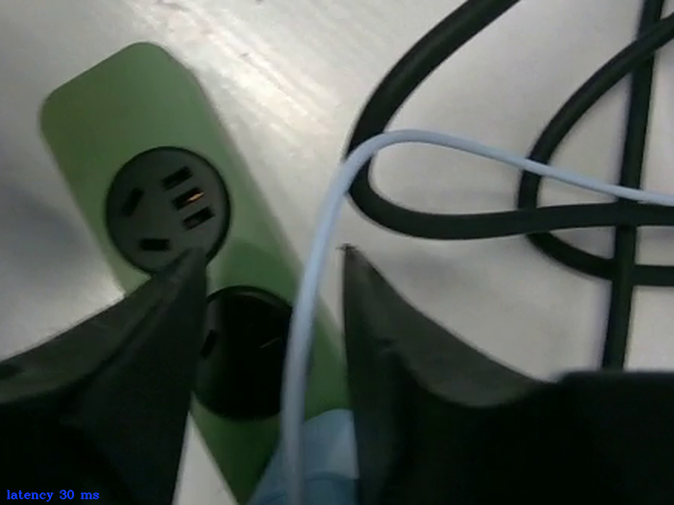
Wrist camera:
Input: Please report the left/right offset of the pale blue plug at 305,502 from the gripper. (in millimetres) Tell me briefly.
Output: 8 mm right or so.
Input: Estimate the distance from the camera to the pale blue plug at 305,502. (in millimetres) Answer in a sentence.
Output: The camera is 123 mm from the pale blue plug at 305,502.
